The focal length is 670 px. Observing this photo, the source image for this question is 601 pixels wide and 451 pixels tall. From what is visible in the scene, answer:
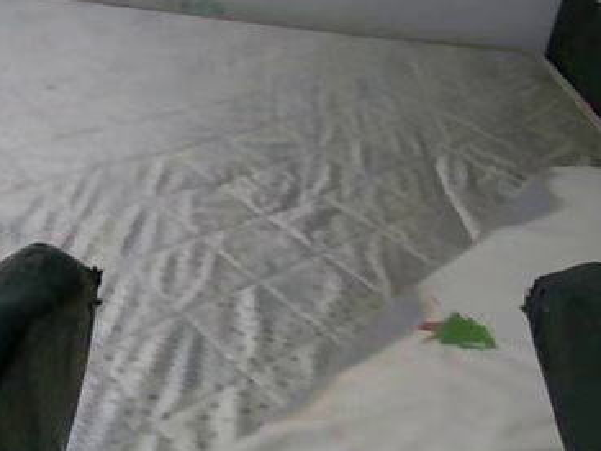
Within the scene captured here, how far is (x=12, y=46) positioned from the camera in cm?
111.9

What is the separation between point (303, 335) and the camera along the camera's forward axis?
25.42 inches

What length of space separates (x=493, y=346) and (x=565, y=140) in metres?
0.74

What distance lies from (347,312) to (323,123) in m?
0.43

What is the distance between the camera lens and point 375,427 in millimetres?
417

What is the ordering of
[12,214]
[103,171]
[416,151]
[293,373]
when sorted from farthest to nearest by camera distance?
1. [416,151]
2. [103,171]
3. [12,214]
4. [293,373]

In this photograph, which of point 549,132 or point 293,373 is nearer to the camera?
point 293,373

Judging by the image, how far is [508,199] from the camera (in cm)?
92.5

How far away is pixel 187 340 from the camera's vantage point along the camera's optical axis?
61.5 centimetres

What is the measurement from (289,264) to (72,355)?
0.64 m

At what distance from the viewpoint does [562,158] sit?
1.04m

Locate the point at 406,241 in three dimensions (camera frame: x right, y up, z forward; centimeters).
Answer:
(12.5, -2.0, 80.6)

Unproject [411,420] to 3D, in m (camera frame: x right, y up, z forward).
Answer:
(0.068, -0.119, 0.413)

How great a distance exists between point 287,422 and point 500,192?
590mm

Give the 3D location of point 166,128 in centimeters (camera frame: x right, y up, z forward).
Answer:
(-19.0, 13.6, 95.2)

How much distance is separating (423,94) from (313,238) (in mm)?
495

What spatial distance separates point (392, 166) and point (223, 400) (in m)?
0.49

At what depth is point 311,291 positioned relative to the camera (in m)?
0.70

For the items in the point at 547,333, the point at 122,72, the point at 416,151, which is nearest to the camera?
the point at 547,333

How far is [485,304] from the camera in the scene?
0.49 metres

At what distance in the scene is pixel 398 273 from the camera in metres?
0.75

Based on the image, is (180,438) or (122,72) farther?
(122,72)
